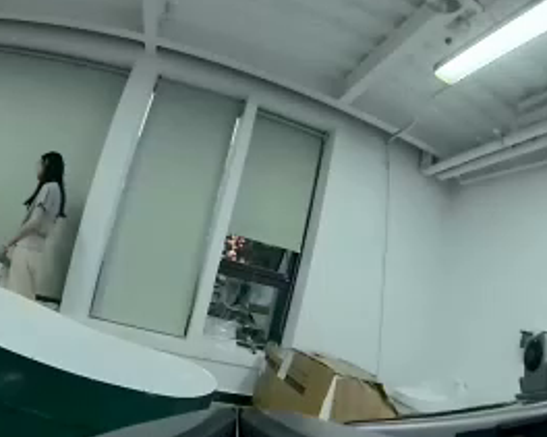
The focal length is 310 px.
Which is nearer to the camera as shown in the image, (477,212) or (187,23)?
(187,23)

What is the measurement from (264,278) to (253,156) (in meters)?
1.118

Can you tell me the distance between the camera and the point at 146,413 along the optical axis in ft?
3.070

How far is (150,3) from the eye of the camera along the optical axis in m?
1.968

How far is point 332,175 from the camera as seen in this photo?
288.2 centimetres

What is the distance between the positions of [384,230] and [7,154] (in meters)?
3.480

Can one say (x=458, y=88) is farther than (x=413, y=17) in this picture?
Yes

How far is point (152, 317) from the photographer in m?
2.327

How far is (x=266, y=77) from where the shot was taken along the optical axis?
265.2cm

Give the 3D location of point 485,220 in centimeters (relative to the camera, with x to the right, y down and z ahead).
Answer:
(212.9, -1.9, 290.2)

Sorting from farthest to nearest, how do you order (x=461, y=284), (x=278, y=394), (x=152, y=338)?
(x=461, y=284) > (x=152, y=338) > (x=278, y=394)

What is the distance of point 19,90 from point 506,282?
15.306ft

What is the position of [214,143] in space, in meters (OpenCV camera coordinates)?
(-0.509, -0.663, 2.707)

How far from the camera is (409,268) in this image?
302.2 centimetres

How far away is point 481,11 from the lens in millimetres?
1706

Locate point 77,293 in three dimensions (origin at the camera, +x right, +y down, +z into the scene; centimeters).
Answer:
(-149.3, 55.2, 206.8)

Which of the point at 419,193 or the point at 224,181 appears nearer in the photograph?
the point at 224,181

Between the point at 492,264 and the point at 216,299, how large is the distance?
259.6cm

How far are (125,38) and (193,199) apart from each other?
1598 millimetres

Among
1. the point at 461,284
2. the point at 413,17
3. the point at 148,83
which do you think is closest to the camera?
the point at 413,17

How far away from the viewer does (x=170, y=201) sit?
98.87 inches

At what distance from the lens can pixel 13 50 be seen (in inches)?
86.41

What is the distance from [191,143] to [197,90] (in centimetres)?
53.6
